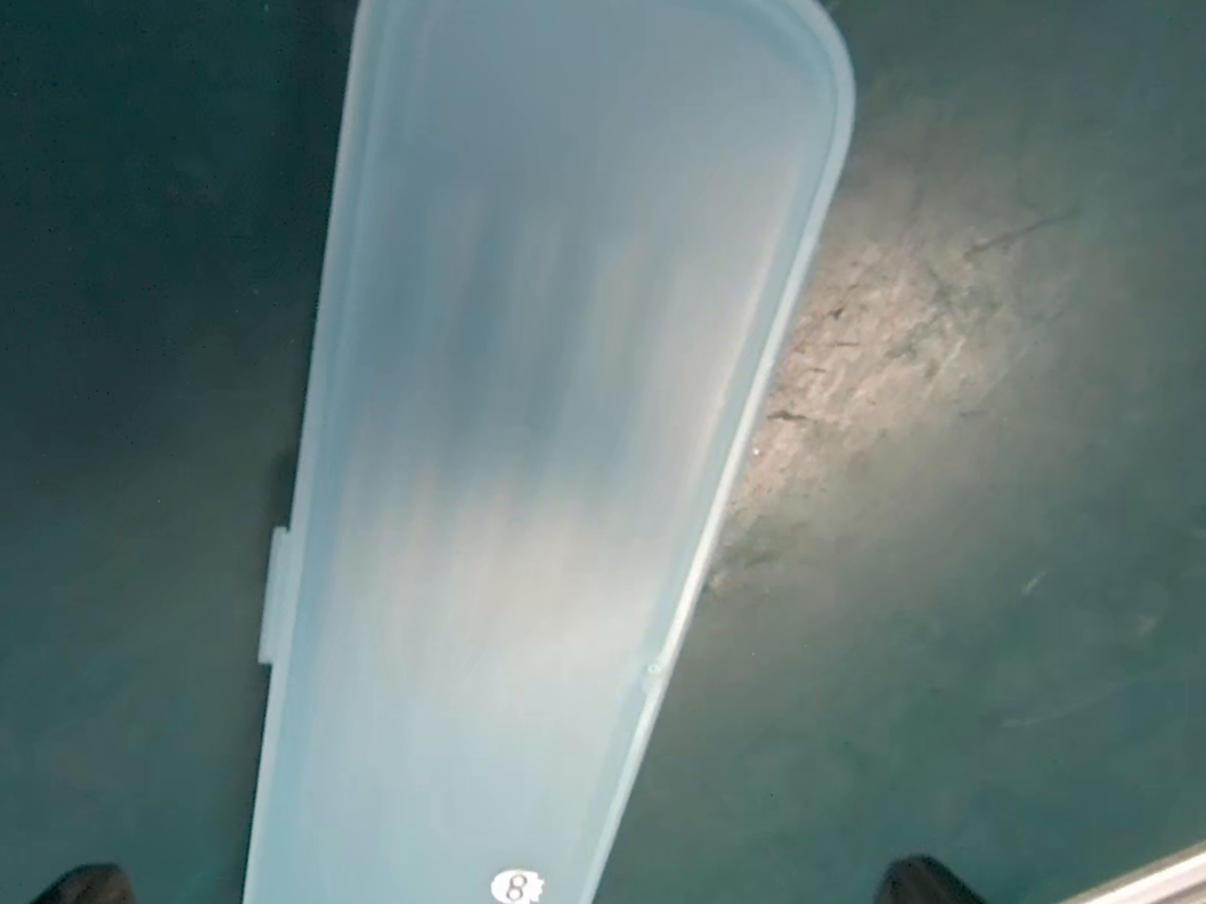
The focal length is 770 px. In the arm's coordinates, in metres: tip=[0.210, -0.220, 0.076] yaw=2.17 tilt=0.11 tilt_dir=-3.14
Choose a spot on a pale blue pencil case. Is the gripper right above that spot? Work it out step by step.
Pale blue pencil case: at (543, 466)
Where the gripper would land: (496, 580)
Offset right in the image ≈ 0.009 m
Offset up in the image ≈ 0.022 m
Image right, in the arm's axes = (cos(yaw), sin(yaw)) = (cos(2.17), sin(2.17)) = (-0.564, 0.826)
Image up, in the arm's axes = (-sin(yaw), cos(yaw)) = (-0.826, -0.564)
Move = offset right × image right + offset up × image up = 0.009 × (-0.564, 0.826) + 0.022 × (-0.826, -0.564) = (-0.023, -0.005) m
Goal = tip + move = (0.210, -0.220) + (-0.023, -0.005) = (0.187, -0.225) m
Length of the move = √((-0.023)² + (-0.005)²) = 0.024 m
Lined up (within 0.02 m)? 0.024 ≥ 0.02, so no
